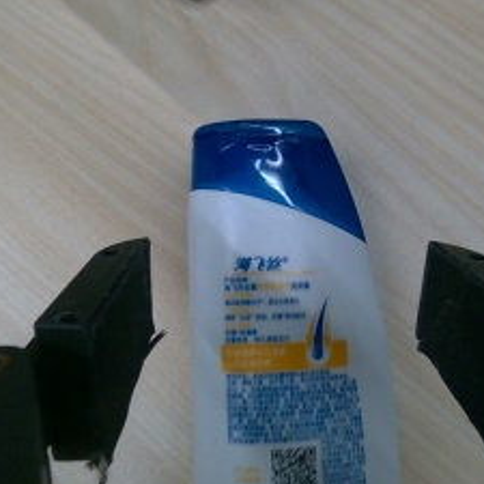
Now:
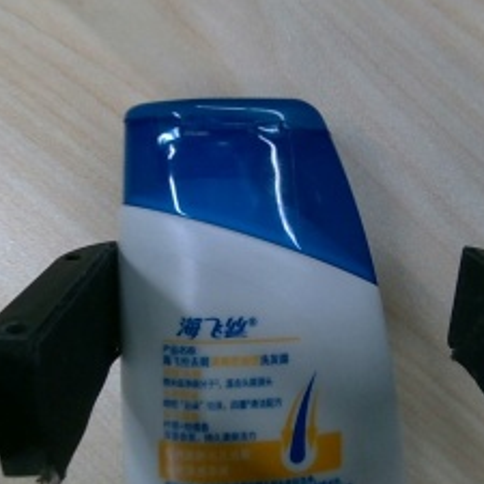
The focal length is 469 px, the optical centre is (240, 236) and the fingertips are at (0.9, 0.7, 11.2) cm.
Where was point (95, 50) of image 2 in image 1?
[160, 97]
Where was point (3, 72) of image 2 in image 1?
[93, 112]
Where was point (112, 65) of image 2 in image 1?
[172, 107]
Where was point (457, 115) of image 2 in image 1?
[416, 140]
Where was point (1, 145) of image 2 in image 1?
[91, 163]
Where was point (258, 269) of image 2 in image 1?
[287, 225]
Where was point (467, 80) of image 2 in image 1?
[421, 117]
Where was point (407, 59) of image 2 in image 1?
[379, 102]
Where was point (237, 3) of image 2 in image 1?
[259, 66]
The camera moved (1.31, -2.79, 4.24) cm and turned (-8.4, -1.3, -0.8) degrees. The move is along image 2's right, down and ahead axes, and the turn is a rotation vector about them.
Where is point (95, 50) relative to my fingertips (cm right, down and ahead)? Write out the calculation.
Same point in image 1: (160, 97)
Lens distortion: small
Corrected for the turn = (160, 97) rotated by (8.4, 1.3, 0.8) degrees = (169, 18)
Parallax in x = 169 − 95 = 74 px
Pixels from centre = 169 − 240 = -71 px
Depth = (focal length × move right − pixels from centre × move ahead) / parallax = (469 × 1.31 − (-71) × 4.24) / 74 = (614.39 − (-301.04)) / 74 = 915.43 / 74 = 12.4 cm
Right of the camera = (x − centre x) × depth / focal length = (95 − 240) × 12.4 / 469 = -3.8 cm
Down from the camera = (y − centre y) × depth / focal length = (50 − 236) × 12.4 / 469 = -4.9 cm
Offset = (right, down, depth) − fingertips = (-3.8, -4.9, 12.4) − (0.9, 0.7, 11.2) = (-4.7, -5.6, 1.2) cm
If I closed now, would that point be between the fingertips? no
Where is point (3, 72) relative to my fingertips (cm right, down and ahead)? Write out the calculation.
Same point in image 1: (93, 112)
Lens distortion: small
Corrected for the turn = (93, 112) rotated by (8.4, 1.3, 0.8) degrees = (100, 34)
Parallax in x = 100 − 3 = 97 px
Pixels from centre = 100 − 240 = -140 px
Depth = (focal length × move right − pixels from centre × move ahead) / parallax = (469 × 1.31 − (-140) × 4.24) / 97 = (614.39 − (-593.6)) / 97 = 1207.99 / 97 = 12.5 cm
Right of the camera = (x − centre x) × depth / focal length = (3 − 240) × 12.5 / 469 = -6.3 cm
Down from the camera = (y − centre y) × depth / focal length = (72 − 236) × 12.5 / 469 = -4.4 cm
Offset = (right, down, depth) − fingertips = (-6.3, -4.4, 12.5) − (0.9, 0.7, 11.2) = (-7.2, -5.1, 1.3) cm
If I closed now, would that point be between the fingertips? no
